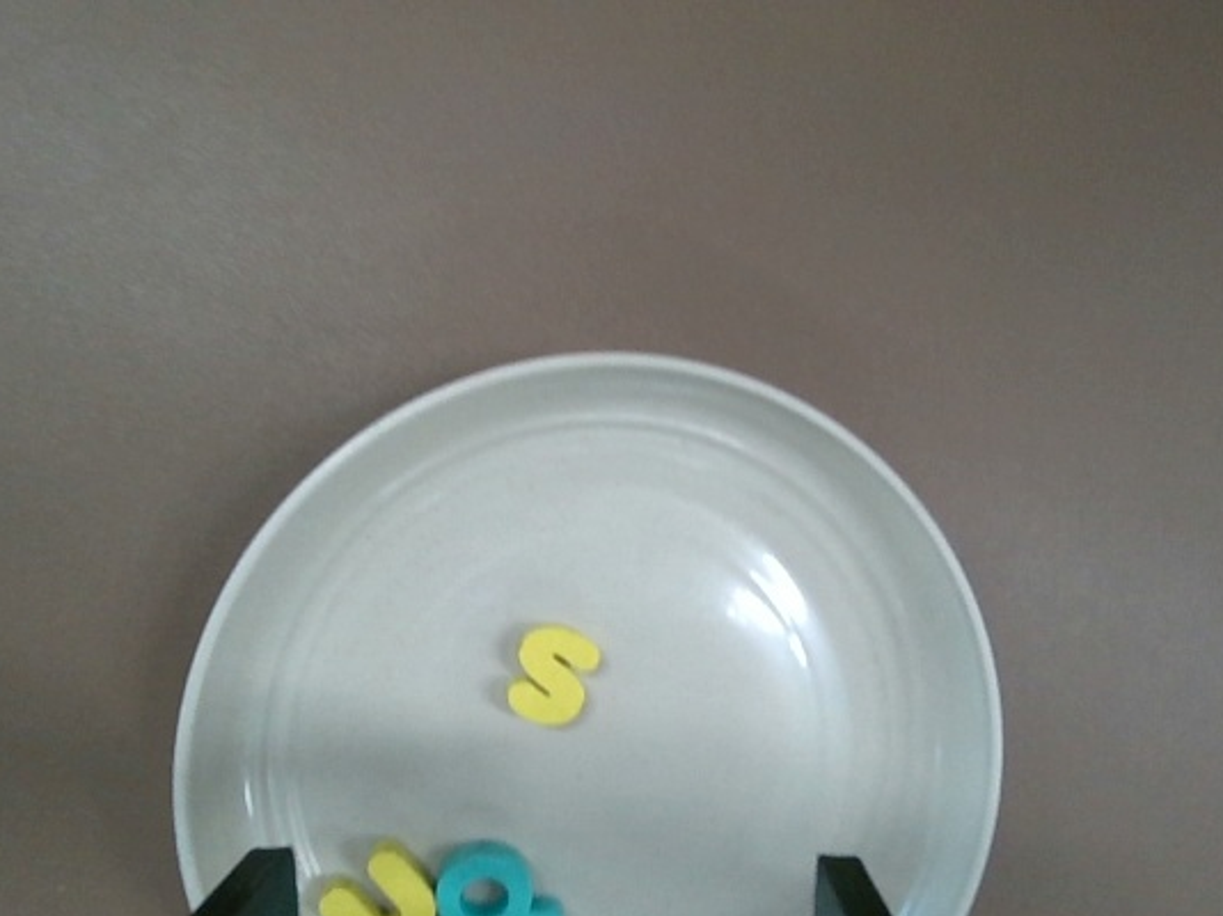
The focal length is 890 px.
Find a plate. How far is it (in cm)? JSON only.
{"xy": [791, 692], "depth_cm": 23.8}
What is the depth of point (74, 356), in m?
0.210
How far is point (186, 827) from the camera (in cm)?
19.4
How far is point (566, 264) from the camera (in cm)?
23.0
